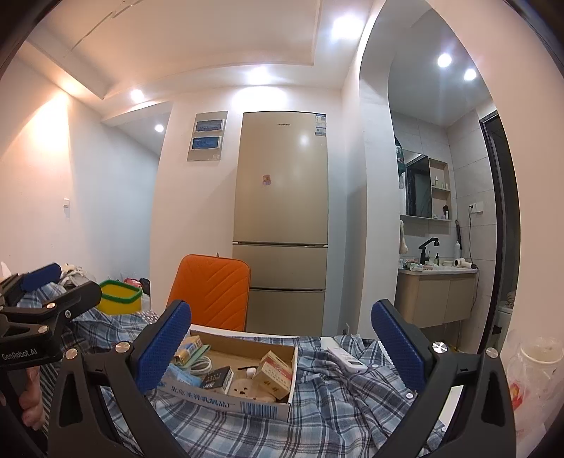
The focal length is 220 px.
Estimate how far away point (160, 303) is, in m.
1.718
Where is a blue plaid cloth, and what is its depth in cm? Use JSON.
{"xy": [341, 414], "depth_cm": 22.6}
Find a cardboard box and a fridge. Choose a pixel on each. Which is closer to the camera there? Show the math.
Cardboard box: pixel (232, 352), depth: about 40.7 cm
Fridge: pixel (281, 188), depth: about 118.5 cm
Compare the depths: 40.7 < 118.5
Closer to the camera: cardboard box
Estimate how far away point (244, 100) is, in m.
1.734
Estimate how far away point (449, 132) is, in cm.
162.9
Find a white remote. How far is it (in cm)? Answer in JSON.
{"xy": [349, 363], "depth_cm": 33.4}
